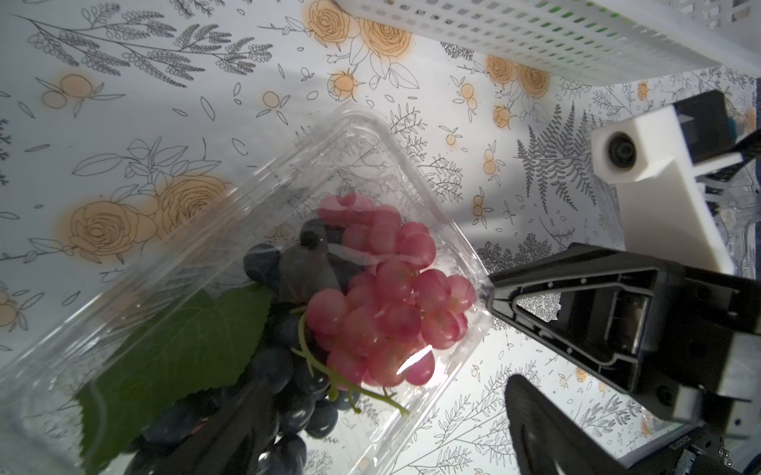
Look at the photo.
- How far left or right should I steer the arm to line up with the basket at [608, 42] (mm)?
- 149 mm right, more or less.
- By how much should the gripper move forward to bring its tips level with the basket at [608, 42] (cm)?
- That'd be 15.0 cm.
